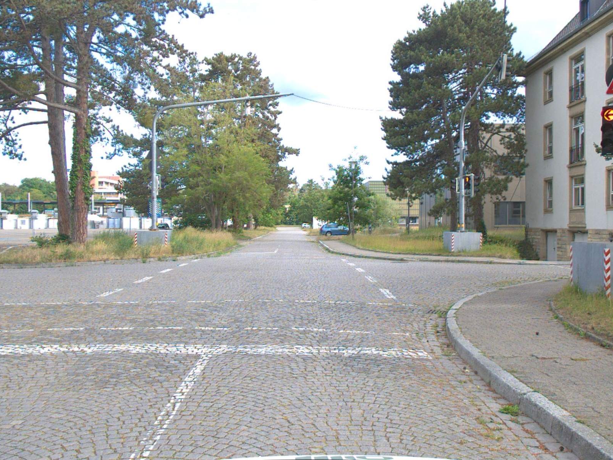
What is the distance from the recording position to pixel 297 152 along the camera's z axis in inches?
2805

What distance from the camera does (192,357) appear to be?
7188 millimetres

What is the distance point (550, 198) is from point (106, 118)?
93.6 ft

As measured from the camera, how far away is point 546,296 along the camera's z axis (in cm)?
1244

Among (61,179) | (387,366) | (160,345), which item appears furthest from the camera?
(61,179)

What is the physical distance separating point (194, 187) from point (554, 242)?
35889mm

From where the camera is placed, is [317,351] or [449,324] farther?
[449,324]

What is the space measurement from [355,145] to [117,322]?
4710cm

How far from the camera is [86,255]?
77.8 feet

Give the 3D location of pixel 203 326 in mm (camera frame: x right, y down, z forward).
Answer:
(-1500, 1345, 9043)

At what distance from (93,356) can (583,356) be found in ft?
18.3

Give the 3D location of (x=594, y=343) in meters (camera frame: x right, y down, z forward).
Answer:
(3.49, 1.31, 7.49)

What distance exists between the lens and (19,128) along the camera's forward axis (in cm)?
2887

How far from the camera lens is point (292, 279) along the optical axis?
53.5ft

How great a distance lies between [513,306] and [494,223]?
159 ft

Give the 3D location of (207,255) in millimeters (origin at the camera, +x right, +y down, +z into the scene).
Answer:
(-4663, 1136, 29104)

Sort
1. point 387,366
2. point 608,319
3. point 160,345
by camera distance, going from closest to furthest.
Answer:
1. point 387,366
2. point 160,345
3. point 608,319

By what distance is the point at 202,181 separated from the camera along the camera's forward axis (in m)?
64.6

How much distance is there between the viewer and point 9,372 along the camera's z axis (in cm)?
655

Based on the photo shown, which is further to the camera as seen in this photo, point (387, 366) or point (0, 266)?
point (0, 266)

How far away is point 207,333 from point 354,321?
2.39 meters

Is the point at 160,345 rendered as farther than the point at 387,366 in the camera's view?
Yes

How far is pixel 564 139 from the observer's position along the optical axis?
1530 inches
